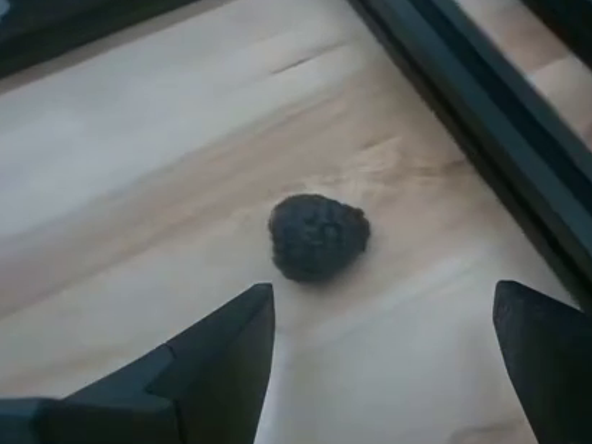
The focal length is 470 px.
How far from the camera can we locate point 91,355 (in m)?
0.132

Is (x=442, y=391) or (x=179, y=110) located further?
(x=179, y=110)

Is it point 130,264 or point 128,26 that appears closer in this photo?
point 130,264

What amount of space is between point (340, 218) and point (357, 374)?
40 millimetres

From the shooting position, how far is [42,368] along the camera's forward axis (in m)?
0.133

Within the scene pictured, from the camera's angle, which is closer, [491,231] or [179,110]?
[491,231]

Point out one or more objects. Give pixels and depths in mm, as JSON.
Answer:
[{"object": "black frame rail", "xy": [529, 144], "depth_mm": 119}]

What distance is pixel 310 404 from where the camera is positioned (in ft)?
0.380

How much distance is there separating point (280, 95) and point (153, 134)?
0.146 feet

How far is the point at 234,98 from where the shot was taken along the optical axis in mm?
163

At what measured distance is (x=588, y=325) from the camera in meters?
0.075

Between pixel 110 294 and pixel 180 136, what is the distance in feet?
0.182

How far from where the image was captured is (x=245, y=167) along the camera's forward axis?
15.0 cm

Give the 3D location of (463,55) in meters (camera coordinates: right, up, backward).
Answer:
(0.050, 0.050, -0.135)

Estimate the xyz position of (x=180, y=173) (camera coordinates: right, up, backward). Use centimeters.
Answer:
(-3.6, 1.5, -15.3)

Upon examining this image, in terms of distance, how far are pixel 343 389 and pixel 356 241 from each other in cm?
3.8

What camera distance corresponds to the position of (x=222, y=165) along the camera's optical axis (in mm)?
152

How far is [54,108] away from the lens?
0.175m
